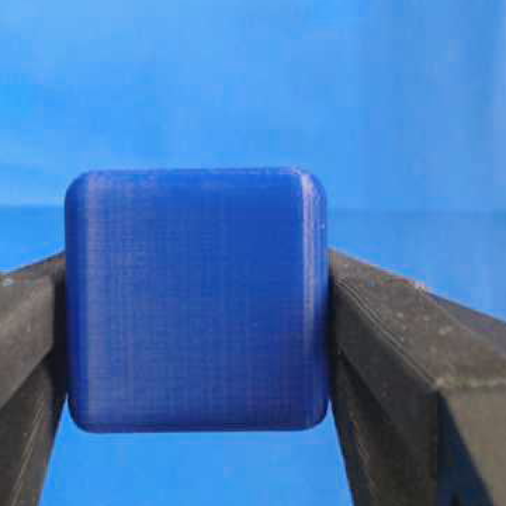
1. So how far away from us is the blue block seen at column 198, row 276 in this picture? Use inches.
5.4 inches, roughly.
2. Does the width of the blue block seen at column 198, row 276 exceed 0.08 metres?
no
